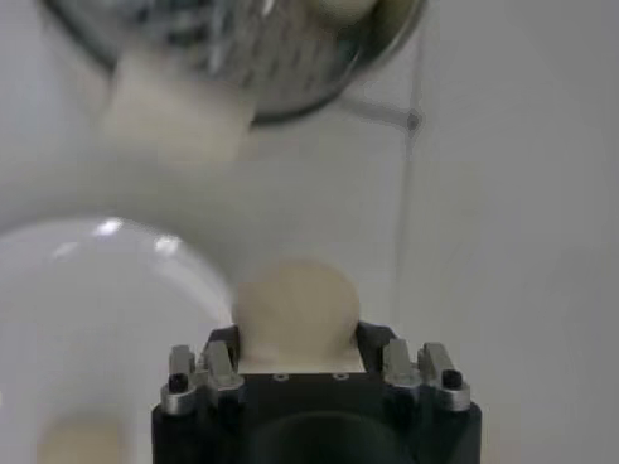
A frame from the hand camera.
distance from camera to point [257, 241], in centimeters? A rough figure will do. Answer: It's 47 centimeters away.
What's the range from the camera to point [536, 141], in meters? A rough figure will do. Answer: 0.44 meters or so.
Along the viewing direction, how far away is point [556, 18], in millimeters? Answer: Maybe 445 millimeters.
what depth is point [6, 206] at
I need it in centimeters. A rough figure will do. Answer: Its depth is about 36 centimeters.
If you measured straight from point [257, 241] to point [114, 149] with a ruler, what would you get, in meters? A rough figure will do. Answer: 0.18 meters or so.
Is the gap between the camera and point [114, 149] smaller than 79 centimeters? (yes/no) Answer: Yes
